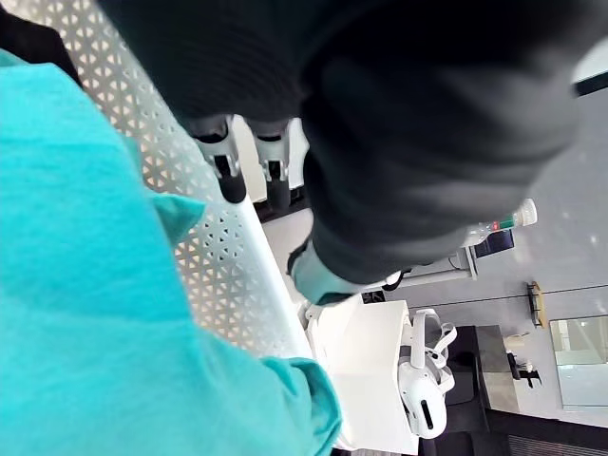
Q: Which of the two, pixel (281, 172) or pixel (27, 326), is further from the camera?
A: pixel (281, 172)
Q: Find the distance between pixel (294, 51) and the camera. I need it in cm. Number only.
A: 6.0
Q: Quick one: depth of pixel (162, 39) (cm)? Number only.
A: 6.7
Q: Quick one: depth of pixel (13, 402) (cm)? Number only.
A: 6.0
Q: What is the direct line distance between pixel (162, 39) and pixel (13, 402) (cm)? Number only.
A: 8.8
